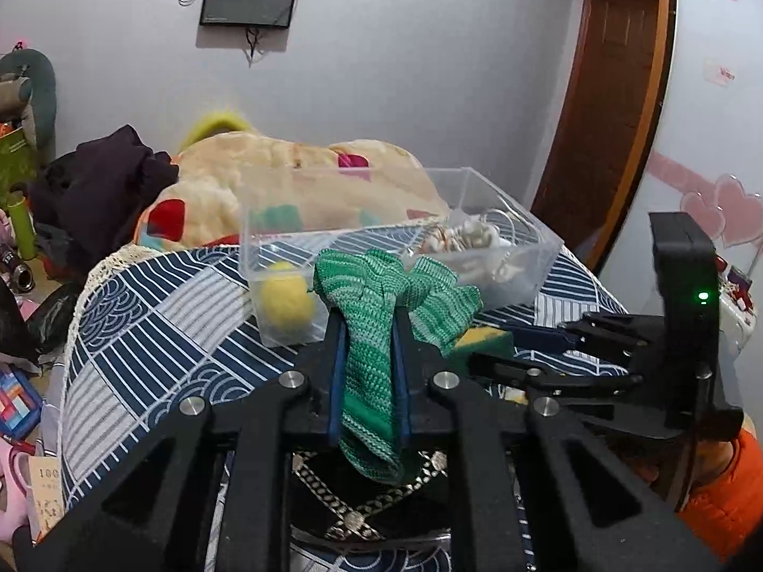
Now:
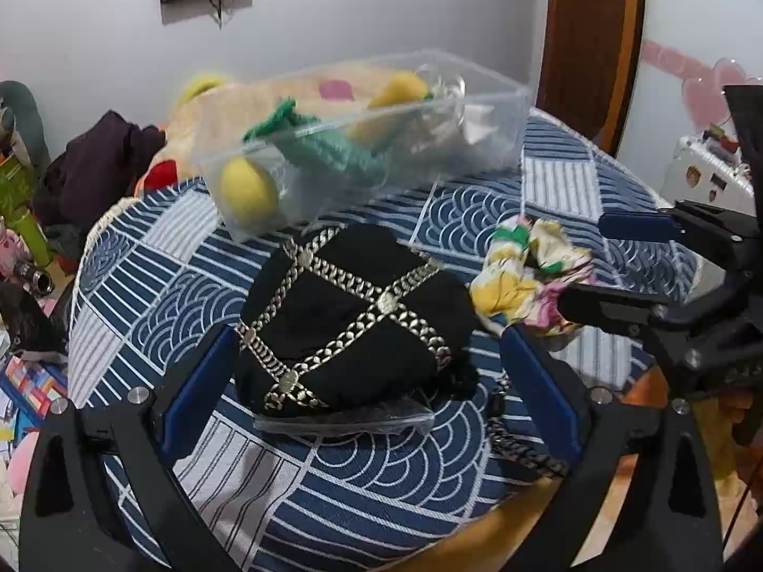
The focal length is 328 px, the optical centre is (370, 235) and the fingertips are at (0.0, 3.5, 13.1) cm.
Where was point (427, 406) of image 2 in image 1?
[446, 529]
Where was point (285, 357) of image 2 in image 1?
[349, 498]
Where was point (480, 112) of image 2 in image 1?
[515, 254]
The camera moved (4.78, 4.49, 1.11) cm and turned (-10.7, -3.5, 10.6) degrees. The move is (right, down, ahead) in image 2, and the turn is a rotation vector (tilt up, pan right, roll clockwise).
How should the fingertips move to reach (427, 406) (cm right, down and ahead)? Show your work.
In image 1: (446, 529)
Lens distortion: too large to triangulate
Depth by eye ~ 12.7 cm
Right of the camera ~ 2.5 cm
Down from the camera ~ 7.4 cm
Offset = (right, down, depth) - fingertips = (2.5, 7.4, 12.7) - (0.0, 3.5, 13.1) = (2.5, 3.9, -0.4) cm
Between the fingers? no
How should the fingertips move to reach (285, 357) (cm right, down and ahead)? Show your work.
In image 1: (349, 498)
Lens distortion: too large to triangulate
Depth by eye ~ 11.5 cm
Right of the camera ~ -3.2 cm
Down from the camera ~ 4.6 cm
Offset = (right, down, depth) - fingertips = (-3.2, 4.6, 11.5) - (0.0, 3.5, 13.1) = (-3.2, 1.1, -1.6) cm
Between the fingers? maybe
